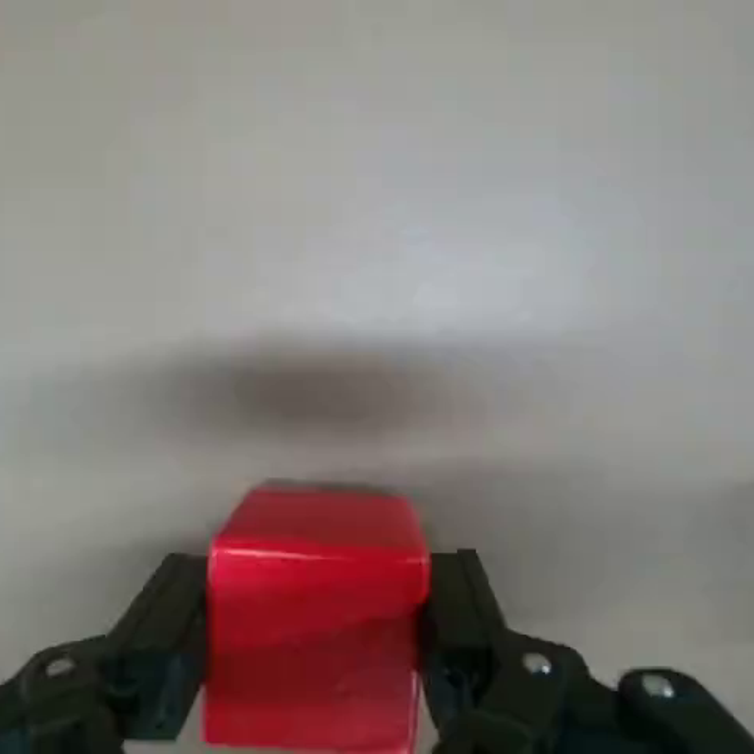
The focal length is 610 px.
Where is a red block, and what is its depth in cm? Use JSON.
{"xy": [314, 611], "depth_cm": 12.4}
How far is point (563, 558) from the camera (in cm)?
19.7
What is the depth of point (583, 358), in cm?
19.3
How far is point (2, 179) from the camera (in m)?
0.189
